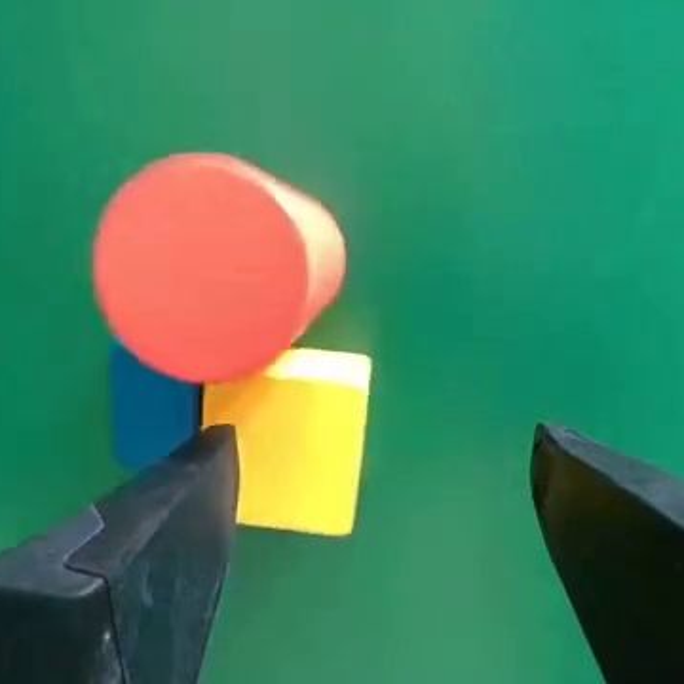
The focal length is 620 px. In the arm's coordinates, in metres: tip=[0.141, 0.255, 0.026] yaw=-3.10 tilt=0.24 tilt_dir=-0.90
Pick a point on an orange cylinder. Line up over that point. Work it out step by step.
Orange cylinder: pixel (217, 247)
Where the gripper would land: (401, 403)
Offset right in the image ≈ -0.022 m
Offset up in the image ≈ 0.036 m
Image right, in the arm's axes = (cos(yaw), sin(yaw)) = (cos(-3.10), sin(-3.10)) = (-0.999, -0.042)
Image up, in the arm's axes = (-sin(yaw), cos(yaw)) = (0.042, -0.999)
Move = offset right × image right + offset up × image up = -0.022 × (-0.999, -0.042) + 0.036 × (0.042, -0.999) = (0.023, -0.035) m
Goal = tip + move = (0.141, 0.255) + (0.023, -0.035) = (0.164, 0.220) m
Length of the move = √(0.023² + (-0.035)²) = 0.042 m
Already lined up (within 0.02 m)? 0.042 ≥ 0.02, so no
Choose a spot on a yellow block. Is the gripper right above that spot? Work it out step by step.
Yellow block: pixel (293, 407)
Where the gripper would land: (401, 403)
Offset right in the image ≈ -0.018 m
Offset up in the image ≈ 0.008 m
Image right, in the arm's axes = (cos(yaw), sin(yaw)) = (cos(-3.10), sin(-3.10)) = (-0.999, -0.042)
Image up, in the arm's axes = (-sin(yaw), cos(yaw)) = (0.042, -0.999)
Move = offset right × image right + offset up × image up = -0.018 × (-0.999, -0.042) + 0.008 × (0.042, -0.999) = (0.018, -0.007) m
Goal = tip + move = (0.141, 0.255) + (0.018, -0.007) = (0.159, 0.248) m
Length of the move = √(0.018² + (-0.007)²) = 0.019 m
Lined up (within 0.02 m)? 0.019 < 0.02, so yes
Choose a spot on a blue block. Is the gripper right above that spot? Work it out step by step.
Blue block: pixel (154, 399)
Where the gripper would land: (401, 403)
Offset right in the image ≈ -0.055 m
Offset up in the image ≈ 0.001 m
Image right, in the arm's axes = (cos(yaw), sin(yaw)) = (cos(-3.10), sin(-3.10)) = (-0.999, -0.042)
Image up, in the arm's axes = (-sin(yaw), cos(yaw)) = (0.042, -0.999)
Move = offset right × image right + offset up × image up = -0.055 × (-0.999, -0.042) + 0.001 × (0.042, -0.999) = (0.055, 0.001) m
Goal = tip + move = (0.141, 0.255) + (0.055, 0.001) = (0.196, 0.256) m
Length of the move = √(0.055² + 0.001²) = 0.055 m
Lined up (within 0.02 m)? 0.055 ≥ 0.02, so no
